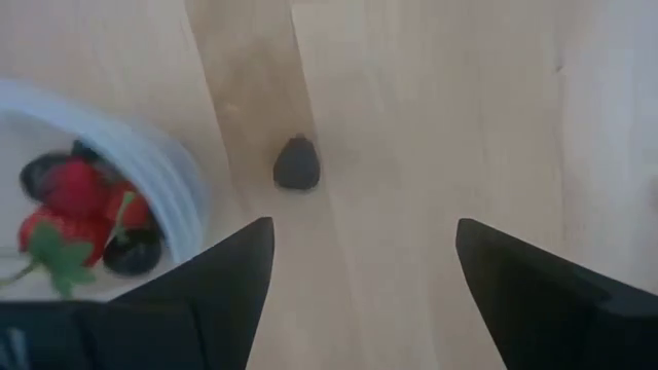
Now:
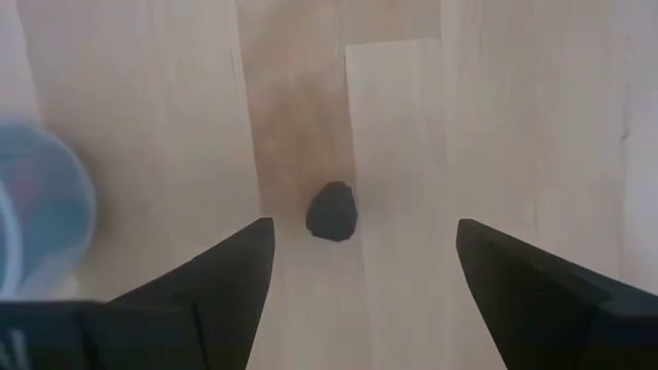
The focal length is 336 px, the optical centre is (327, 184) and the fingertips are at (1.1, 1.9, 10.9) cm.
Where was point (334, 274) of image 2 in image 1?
[306, 223]
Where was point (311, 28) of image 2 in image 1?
out of view
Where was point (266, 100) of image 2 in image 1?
[222, 66]
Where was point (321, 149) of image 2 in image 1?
[280, 107]
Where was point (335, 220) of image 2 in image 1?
[300, 172]
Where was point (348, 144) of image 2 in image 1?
[304, 100]
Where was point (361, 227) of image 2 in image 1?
[325, 176]
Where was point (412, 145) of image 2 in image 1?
[365, 96]
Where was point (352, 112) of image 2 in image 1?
[305, 70]
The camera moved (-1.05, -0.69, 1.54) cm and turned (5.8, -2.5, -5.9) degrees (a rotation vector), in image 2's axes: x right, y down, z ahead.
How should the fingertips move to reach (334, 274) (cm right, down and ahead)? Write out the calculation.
In image 1: (306, 223)
Lens distortion: small
Corrected for the turn = (306, 223) rotated by (-5.8, 2.5, 5.9) degrees = (315, 256)
Parallax in x = 315 − 334 = -19 px
Pixels from centre = 315 − 327 = -12 px
Depth = (focal length × move right − pixels from centre × move ahead) ÷ parallax = (336 × (-1.05) − (-12) × 1.54) ÷ (-19) = (-352.8 − (-18.48)) ÷ (-19) = -334.32 ÷ (-19) = 17.6 cm
Right of the camera = (x − centre x) × depth ÷ focal length = (334 − 327) × 17.6 ÷ 336 = 0.4 cm
Down from the camera = (y − centre y) × depth ÷ focal length = (274 − 184) × 17.6 ÷ 336 = 4.7 cm
Offset = (right, down, depth) − fingertips = (0.4, 4.7, 17.6) − (1.1, 1.9, 10.9) = (-0.7, 2.8, 6.7) cm
Is that point where the fingertips would close? no
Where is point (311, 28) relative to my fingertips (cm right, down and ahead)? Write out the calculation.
In image 1: out of view, so can't triangulate
Estimated depth ≈ 15.2 cm
Right of the camera = (x − centre x) × depth ÷ focal length = (311 − 327) × 15.2 ÷ 336 = -0.7 cm
Down from the camera = (y − centre y) × depth ÷ focal length = (28 − 184) × 15.2 ÷ 336 = -7.1 cm
Offset = (right, down, depth) − fingertips = (-0.7, -7.1, 15.2) − (1.1, 1.9, 10.9) = (-1.8, -9.0, 4.3) cm
Is that point where the fingertips would close? no
